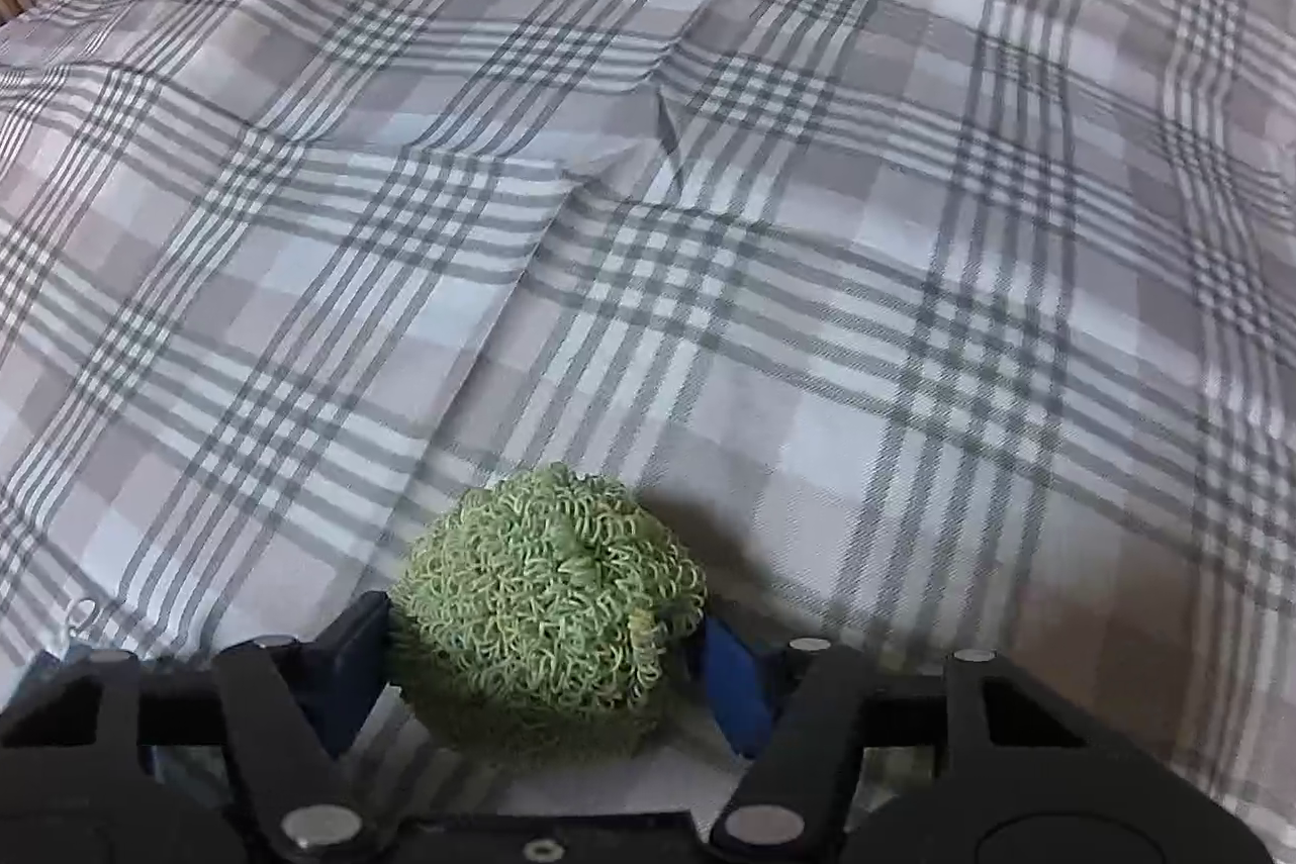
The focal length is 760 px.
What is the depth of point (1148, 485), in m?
0.154
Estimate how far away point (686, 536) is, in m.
0.176
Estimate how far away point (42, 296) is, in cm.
27.7
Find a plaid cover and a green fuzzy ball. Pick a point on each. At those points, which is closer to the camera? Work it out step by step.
Plaid cover: at (845, 158), depth ≈ 22.4 cm
Green fuzzy ball: at (548, 600), depth ≈ 12.0 cm
Depths: 12.0 < 22.4
Closer: green fuzzy ball
